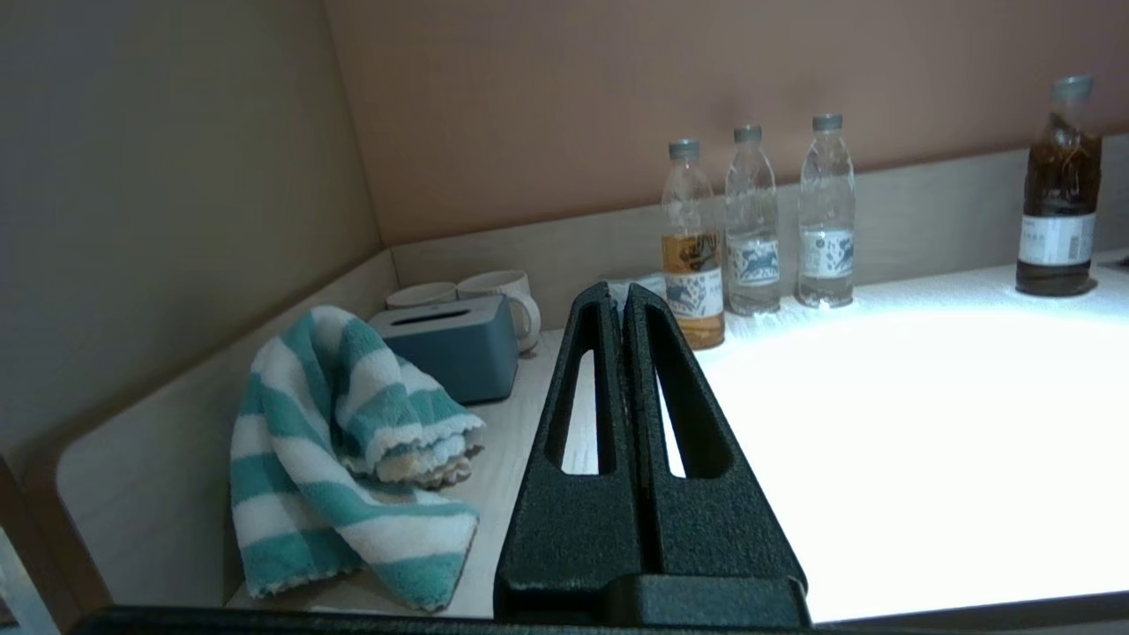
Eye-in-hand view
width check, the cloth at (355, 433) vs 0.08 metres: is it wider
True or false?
True.
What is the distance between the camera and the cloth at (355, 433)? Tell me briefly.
From the lens, the cloth at (355, 433) is about 16.4 inches away.
